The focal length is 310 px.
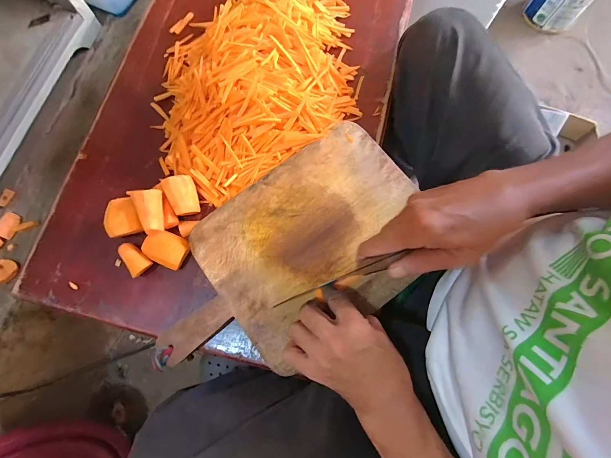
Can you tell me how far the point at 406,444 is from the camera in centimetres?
29.0

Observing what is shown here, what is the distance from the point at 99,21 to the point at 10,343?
65.0cm

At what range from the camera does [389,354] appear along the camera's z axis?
314mm

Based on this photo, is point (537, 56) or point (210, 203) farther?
point (537, 56)

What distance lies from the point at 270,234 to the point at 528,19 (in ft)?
4.11

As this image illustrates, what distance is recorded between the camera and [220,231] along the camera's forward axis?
1.370 ft

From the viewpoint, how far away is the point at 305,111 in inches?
17.02

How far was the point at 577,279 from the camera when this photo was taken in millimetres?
238

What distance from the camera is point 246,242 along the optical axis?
1.343 ft

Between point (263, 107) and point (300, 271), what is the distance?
0.22 meters

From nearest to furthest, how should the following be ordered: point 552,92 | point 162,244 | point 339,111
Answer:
1. point 162,244
2. point 339,111
3. point 552,92

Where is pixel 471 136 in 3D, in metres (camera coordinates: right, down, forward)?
(0.234, -0.130, 0.435)

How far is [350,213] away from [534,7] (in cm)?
115.6

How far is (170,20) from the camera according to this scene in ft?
1.75

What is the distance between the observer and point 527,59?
1.03m

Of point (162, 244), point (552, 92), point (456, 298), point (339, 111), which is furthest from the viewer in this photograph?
point (552, 92)

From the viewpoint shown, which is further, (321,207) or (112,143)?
(112,143)

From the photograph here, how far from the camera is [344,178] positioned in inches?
16.96

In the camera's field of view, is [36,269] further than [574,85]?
No

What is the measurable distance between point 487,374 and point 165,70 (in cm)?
59.6

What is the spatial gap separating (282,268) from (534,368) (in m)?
0.27

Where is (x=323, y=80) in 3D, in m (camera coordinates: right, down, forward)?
(0.027, -0.223, 0.465)

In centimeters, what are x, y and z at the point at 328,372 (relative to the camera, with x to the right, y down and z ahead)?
(2.2, 14.1, 30.4)
